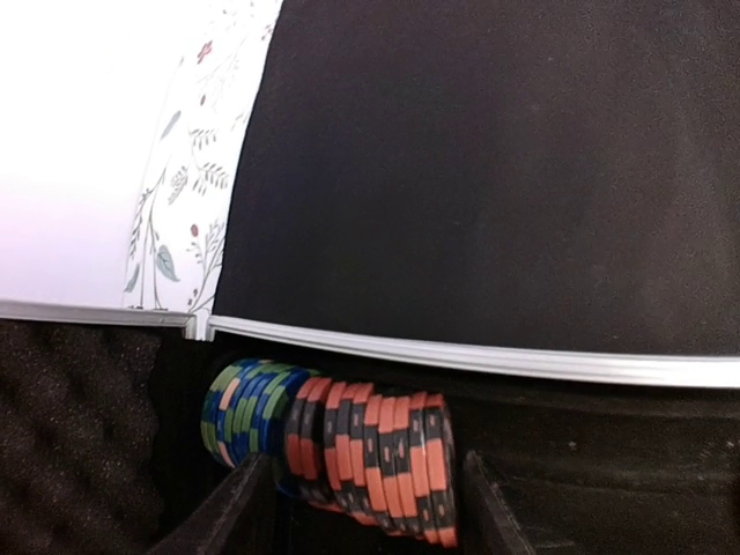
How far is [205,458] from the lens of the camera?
0.116 metres

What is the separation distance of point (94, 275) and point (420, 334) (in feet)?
0.719

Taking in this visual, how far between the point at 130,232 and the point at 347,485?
0.238 m

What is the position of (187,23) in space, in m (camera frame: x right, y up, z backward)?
(-0.142, 0.197, -0.247)

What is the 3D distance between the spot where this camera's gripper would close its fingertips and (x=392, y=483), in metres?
0.018

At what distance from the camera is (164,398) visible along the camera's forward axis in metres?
0.120

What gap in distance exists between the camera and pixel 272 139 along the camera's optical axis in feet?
0.559

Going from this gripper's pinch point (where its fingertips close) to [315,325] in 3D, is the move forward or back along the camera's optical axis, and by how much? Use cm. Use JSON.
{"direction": "forward", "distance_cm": 5.1}

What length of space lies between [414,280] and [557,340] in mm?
49

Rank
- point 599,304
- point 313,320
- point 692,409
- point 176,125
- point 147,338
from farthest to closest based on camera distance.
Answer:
point 176,125 → point 313,320 → point 147,338 → point 599,304 → point 692,409

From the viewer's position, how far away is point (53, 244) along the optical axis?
0.191 meters

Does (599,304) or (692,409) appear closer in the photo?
(692,409)

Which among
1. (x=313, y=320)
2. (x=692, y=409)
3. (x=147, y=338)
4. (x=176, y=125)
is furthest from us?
(x=176, y=125)

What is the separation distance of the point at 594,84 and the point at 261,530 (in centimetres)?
15.8

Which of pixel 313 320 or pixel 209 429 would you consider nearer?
pixel 209 429

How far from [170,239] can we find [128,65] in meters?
0.137

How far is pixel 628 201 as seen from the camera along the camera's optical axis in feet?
0.308

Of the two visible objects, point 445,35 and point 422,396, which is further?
point 445,35

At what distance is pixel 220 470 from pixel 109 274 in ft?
0.591

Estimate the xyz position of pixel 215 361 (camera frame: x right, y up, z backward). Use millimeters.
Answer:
(-50, -29, -122)

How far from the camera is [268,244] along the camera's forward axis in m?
0.162

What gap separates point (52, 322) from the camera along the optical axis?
0.090m

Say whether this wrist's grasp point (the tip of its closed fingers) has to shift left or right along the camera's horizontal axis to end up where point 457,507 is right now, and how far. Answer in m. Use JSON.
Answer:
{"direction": "right", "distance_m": 0.020}

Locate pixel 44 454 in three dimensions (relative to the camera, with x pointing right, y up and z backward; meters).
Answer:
(-0.098, -0.056, -0.083)

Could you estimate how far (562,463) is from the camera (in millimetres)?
89

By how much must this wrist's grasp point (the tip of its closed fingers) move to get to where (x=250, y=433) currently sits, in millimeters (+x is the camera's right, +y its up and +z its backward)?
(-32, 8, -4)

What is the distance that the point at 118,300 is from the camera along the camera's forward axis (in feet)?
0.766
